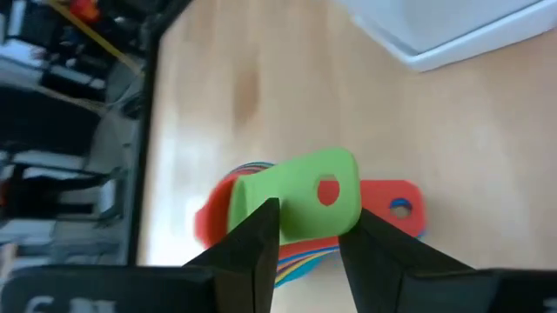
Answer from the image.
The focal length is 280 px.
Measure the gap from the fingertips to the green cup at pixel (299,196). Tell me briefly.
From the fingertips, the distance to the green cup at pixel (299,196) comes to 0.3 inches.

